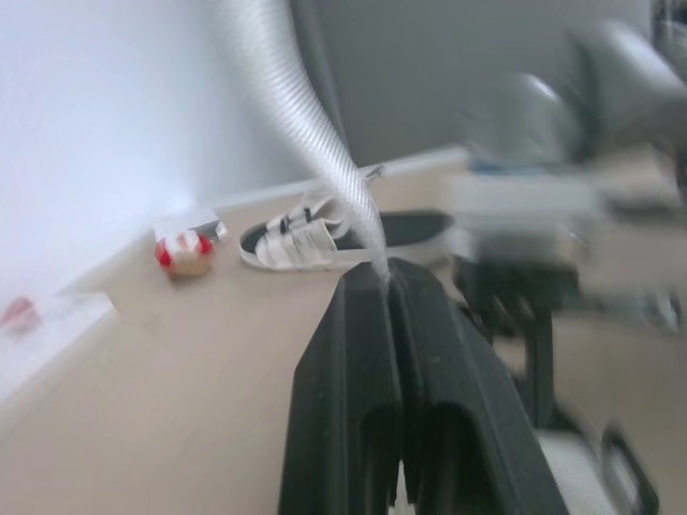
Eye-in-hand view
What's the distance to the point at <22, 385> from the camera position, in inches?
16.1
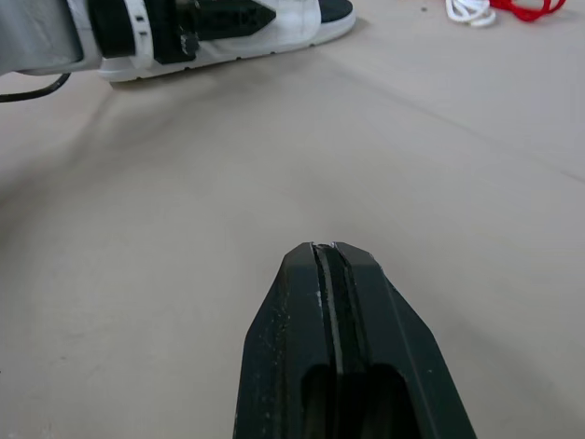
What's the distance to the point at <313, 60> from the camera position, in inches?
13.4
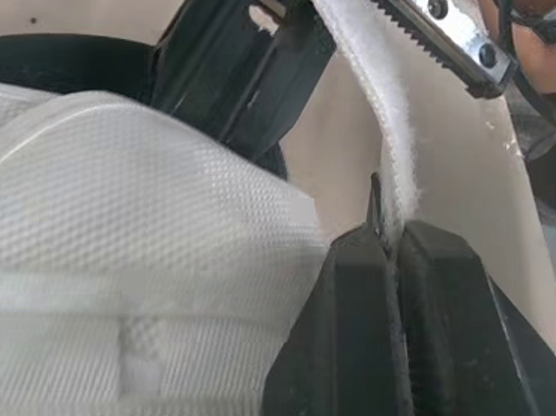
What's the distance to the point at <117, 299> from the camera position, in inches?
3.4
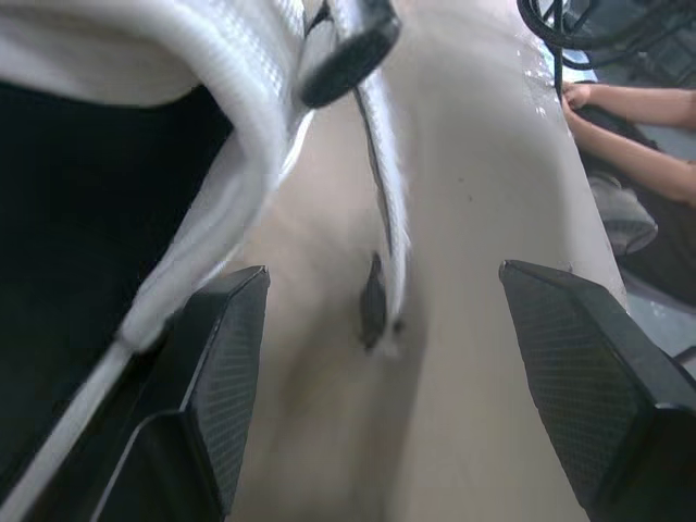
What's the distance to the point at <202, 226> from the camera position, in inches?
2.7
